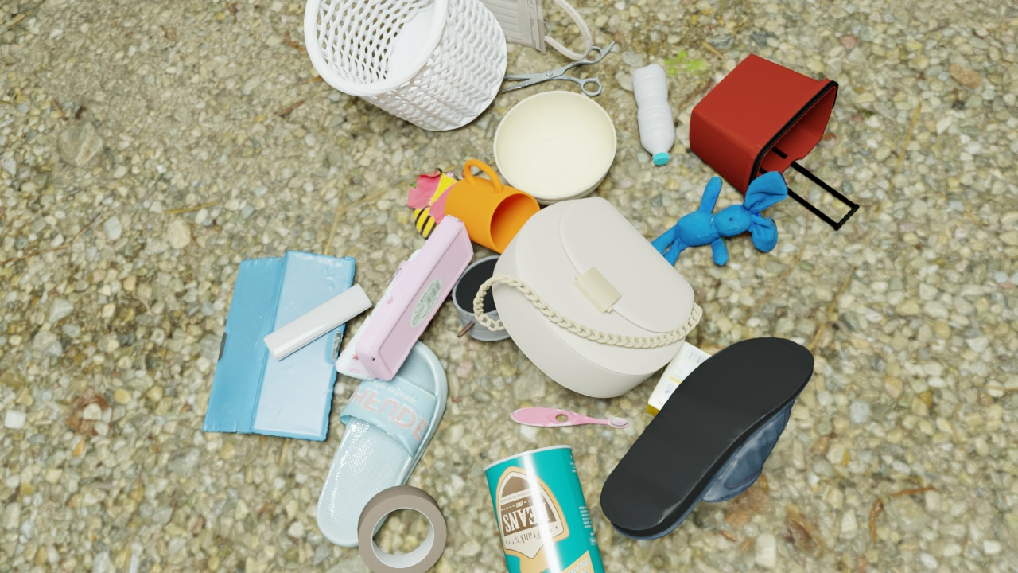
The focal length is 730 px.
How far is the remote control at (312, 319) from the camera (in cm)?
87.5
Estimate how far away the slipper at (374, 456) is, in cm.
82.7
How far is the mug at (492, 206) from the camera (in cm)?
87.3
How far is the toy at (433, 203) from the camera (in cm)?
94.2
